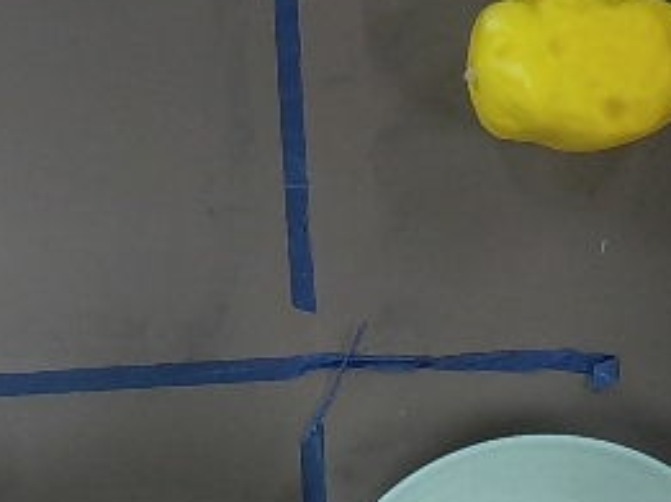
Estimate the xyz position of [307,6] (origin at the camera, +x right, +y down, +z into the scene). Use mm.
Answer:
(-12, -102, 508)

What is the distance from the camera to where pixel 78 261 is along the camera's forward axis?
1.663 feet

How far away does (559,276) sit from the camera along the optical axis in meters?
0.512

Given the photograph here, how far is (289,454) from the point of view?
511 millimetres

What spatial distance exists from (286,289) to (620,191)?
14.8 cm

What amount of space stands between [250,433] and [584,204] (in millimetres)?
173

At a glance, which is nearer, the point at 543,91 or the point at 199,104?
the point at 543,91

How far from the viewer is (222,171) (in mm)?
508

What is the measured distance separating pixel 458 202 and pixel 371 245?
0.041m

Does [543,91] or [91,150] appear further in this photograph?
[91,150]

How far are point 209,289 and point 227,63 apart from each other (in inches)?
3.75

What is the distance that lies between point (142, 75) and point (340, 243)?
0.108 m

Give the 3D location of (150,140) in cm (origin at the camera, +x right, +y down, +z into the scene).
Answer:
(-7.8, -4.6, 50.7)

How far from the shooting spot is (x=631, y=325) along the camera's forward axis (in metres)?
0.514

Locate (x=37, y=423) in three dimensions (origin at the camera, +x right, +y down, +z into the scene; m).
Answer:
(-0.128, 0.074, 0.507)

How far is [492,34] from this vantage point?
46.3cm

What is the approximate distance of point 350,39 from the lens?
0.509 metres

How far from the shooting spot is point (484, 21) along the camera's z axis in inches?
18.46

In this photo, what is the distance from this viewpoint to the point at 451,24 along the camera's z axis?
0.510 meters

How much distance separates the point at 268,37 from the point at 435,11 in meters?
0.071

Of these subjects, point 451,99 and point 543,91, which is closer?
point 543,91
